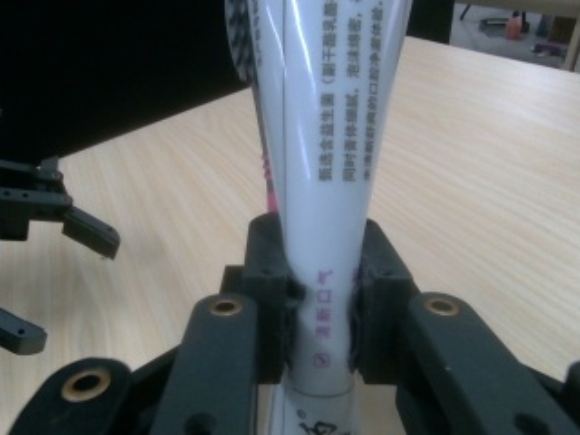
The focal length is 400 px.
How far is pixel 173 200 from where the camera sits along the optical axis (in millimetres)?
360

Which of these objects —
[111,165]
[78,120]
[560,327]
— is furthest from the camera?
[78,120]

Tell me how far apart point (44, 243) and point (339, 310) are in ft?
1.131

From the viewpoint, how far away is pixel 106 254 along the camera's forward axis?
27.3cm

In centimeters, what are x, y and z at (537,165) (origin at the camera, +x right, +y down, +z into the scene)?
(19.7, -4.1, 32.2)

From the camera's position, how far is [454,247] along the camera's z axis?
0.267 m

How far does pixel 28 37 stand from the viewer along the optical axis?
1.611 ft

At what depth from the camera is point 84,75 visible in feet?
1.796

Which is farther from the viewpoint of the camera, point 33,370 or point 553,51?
point 553,51

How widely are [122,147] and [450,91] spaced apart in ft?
1.249

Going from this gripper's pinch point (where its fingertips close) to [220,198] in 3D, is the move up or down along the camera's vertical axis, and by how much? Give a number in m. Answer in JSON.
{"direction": "up", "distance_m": 0.023}

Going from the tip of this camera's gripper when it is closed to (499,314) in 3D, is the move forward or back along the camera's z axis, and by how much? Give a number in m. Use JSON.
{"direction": "forward", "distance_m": 0.112}

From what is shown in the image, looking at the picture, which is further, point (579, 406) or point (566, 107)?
point (566, 107)

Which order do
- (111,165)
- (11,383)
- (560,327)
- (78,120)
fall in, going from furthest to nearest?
(78,120)
(111,165)
(11,383)
(560,327)

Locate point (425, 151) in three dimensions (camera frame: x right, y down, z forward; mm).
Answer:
(121, -60, 360)

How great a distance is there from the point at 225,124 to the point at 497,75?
12.50 inches

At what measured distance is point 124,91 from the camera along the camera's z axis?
1.923 ft

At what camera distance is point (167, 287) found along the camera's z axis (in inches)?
10.96

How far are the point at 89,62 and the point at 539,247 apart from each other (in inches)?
22.81

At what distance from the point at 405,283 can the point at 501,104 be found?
405 millimetres

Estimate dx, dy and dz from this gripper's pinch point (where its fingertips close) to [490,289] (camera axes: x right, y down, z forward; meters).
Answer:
(0.115, 0.036, 0.126)

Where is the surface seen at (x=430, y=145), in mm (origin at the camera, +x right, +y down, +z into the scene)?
(128, -66, 366)

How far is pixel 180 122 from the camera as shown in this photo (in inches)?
19.09

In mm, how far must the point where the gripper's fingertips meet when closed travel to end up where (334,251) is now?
38

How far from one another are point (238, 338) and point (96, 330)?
0.238 metres

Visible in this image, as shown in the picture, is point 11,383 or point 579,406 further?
point 11,383

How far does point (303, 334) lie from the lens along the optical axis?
8.1 centimetres
